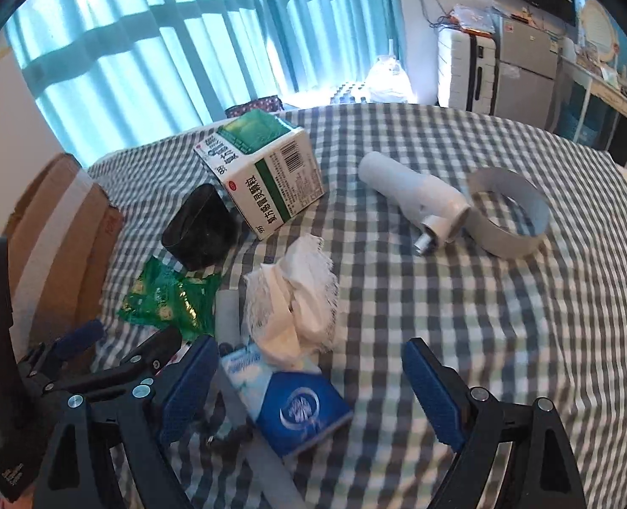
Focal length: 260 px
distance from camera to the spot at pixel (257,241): 23 centimetres
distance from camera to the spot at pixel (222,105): 125 centimetres
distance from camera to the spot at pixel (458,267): 17 centimetres
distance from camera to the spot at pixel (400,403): 13 centimetres
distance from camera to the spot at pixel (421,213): 18 centimetres
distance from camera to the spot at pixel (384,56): 109 centimetres
